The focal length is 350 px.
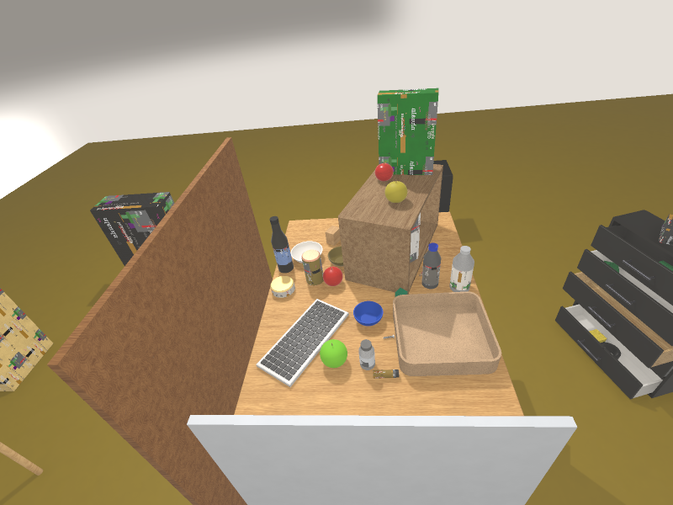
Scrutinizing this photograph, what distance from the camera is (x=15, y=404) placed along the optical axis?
205.1 cm

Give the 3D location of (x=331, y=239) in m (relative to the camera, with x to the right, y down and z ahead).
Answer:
(-0.019, -0.053, 1.449)

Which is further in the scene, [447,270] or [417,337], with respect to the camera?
[447,270]

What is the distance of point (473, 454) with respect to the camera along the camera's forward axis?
0.740 m

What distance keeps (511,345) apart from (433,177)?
4.203ft

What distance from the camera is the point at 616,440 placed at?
1.591 metres

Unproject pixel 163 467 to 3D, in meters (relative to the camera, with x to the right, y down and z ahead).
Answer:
(-0.435, 0.541, 0.890)

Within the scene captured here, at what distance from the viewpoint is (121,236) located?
2.327 m

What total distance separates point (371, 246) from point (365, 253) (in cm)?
4.3

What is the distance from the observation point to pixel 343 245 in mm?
1190

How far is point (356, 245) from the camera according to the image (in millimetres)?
1164

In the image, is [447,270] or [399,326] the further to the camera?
[447,270]

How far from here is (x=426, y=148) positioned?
1.226 meters

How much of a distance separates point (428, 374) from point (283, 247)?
65.2 centimetres

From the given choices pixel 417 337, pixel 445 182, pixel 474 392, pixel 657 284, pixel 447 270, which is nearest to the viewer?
pixel 474 392

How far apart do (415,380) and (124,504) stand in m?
1.544

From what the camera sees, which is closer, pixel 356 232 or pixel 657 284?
pixel 356 232

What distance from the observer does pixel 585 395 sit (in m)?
1.763

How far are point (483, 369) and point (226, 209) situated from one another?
1022 millimetres

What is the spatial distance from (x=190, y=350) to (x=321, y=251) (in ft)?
1.916

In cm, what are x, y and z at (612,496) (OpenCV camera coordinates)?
(111.8, 98.8, 143.5)

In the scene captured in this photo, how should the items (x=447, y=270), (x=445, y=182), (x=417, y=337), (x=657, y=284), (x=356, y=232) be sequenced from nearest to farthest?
(x=417, y=337)
(x=356, y=232)
(x=447, y=270)
(x=657, y=284)
(x=445, y=182)

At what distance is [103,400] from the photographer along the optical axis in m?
0.705
